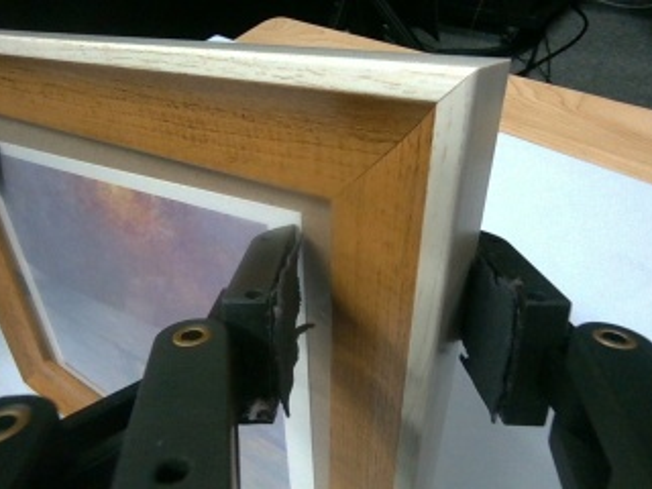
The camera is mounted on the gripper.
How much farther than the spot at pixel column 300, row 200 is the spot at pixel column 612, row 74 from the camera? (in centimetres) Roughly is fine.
121
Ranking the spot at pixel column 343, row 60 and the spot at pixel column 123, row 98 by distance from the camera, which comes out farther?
spot at pixel column 123, row 98
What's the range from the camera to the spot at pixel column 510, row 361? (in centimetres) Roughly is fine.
7
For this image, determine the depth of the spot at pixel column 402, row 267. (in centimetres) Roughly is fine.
8
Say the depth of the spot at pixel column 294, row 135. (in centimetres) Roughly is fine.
9
